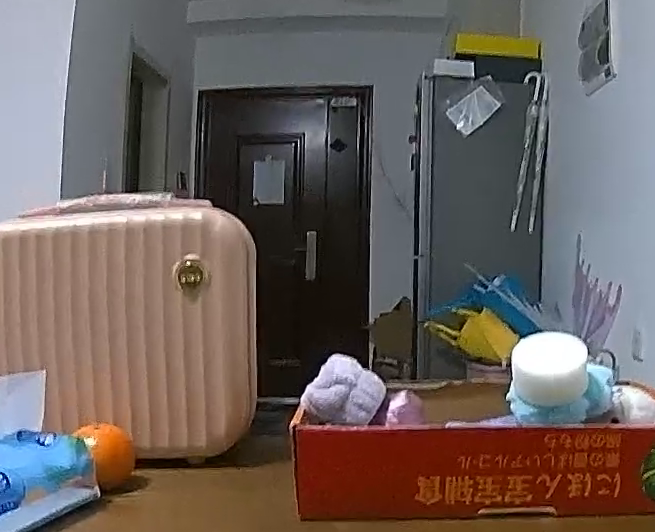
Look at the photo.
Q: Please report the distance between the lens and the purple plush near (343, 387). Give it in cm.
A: It's about 55.1 centimetres away.
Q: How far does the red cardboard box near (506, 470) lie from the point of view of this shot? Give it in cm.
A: Maybe 50.2 centimetres.
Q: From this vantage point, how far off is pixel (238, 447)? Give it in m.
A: About 0.749 metres.
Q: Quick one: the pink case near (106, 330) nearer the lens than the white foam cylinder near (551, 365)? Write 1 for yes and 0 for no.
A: 0
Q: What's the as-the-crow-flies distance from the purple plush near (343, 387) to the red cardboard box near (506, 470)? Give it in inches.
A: 5.3 inches
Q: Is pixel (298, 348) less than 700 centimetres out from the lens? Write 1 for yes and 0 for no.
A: 1
